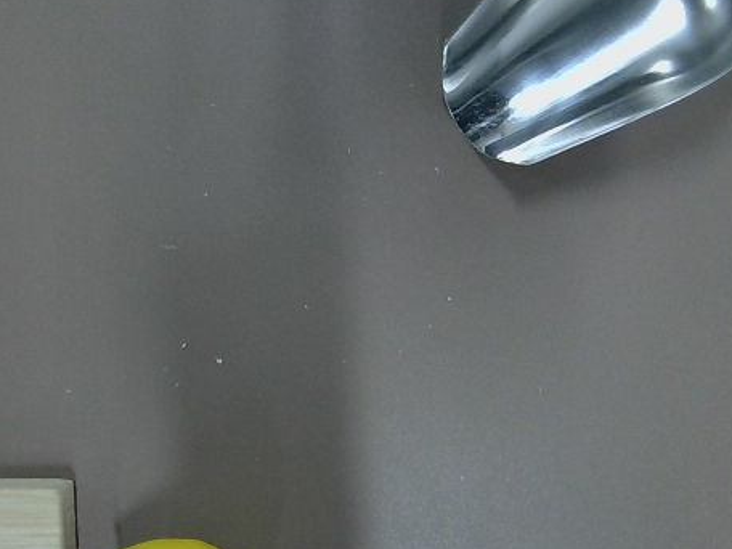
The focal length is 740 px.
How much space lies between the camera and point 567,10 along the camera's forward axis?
325mm

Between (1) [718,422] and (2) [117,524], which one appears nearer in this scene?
(1) [718,422]

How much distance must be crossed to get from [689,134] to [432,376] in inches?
6.59

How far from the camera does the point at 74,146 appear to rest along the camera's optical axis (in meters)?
0.375

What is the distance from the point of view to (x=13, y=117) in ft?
1.238

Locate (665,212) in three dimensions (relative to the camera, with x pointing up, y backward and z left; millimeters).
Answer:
(29, -352, -142)

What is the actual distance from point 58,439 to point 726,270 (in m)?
0.339

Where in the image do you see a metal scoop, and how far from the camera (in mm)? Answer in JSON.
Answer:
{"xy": [614, 10], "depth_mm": 321}

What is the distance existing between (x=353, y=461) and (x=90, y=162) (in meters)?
0.200

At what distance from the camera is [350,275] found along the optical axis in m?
0.365

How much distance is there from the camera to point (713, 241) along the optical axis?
35.1cm

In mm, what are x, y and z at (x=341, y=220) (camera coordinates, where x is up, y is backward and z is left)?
(27, -365, 12)

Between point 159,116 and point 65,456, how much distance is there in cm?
18.0

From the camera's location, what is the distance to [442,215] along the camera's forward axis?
361 millimetres

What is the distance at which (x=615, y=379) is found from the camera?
35.6 centimetres

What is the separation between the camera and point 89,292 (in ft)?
1.236

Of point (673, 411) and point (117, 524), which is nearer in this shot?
point (673, 411)
